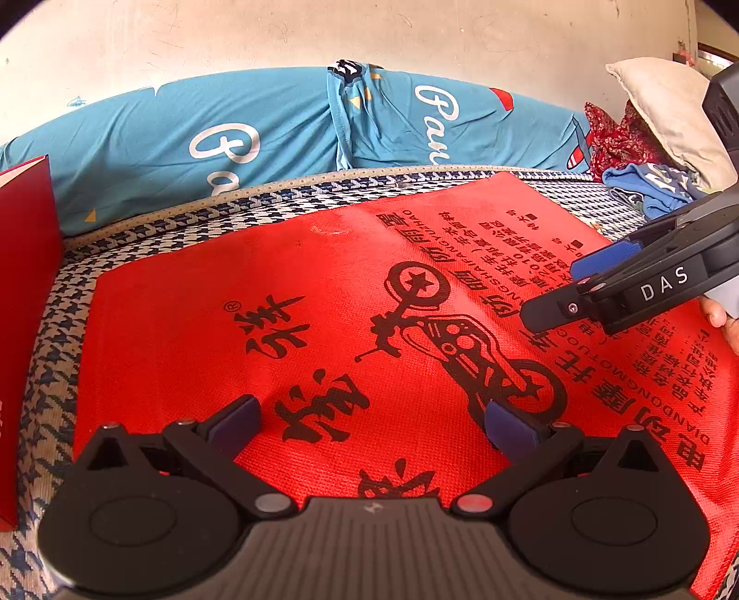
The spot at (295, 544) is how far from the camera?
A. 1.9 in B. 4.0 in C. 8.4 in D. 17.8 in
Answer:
A
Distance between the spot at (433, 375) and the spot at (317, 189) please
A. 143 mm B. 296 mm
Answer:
B
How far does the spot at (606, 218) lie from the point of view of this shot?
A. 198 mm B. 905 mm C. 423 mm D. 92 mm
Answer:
C
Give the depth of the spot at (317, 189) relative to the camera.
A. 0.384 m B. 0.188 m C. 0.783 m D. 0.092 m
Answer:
A
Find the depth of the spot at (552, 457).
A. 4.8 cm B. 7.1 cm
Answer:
B
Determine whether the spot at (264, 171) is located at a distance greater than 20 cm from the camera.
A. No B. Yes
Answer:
B
